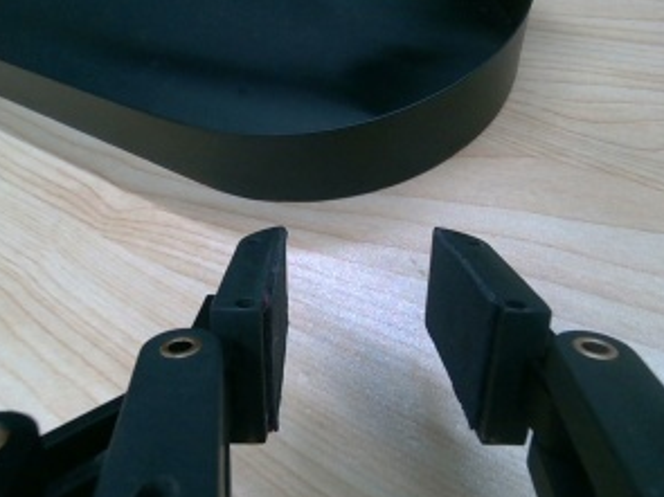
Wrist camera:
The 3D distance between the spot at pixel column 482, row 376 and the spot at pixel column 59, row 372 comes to 12 centimetres.
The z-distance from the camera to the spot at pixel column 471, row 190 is 15 centimetres.
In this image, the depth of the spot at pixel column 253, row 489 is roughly 11 centimetres.
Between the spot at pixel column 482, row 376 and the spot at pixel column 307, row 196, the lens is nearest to the spot at pixel column 482, row 376.
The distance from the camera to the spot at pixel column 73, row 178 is 18 centimetres.
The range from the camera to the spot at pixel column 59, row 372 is 14 centimetres.
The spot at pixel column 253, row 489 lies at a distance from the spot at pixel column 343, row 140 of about 9 centimetres.
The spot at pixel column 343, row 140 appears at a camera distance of 13 centimetres.
